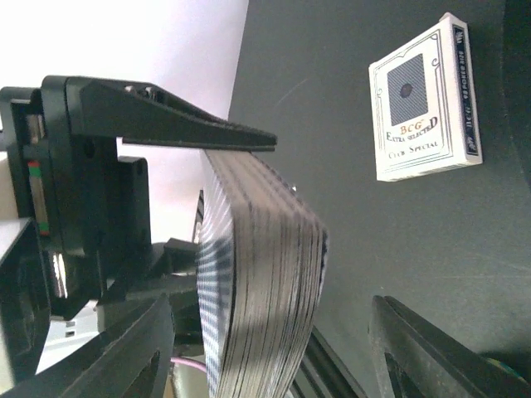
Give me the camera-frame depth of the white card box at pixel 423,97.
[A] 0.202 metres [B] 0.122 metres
A
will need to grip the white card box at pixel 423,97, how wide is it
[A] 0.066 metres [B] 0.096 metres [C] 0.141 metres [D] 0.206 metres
A
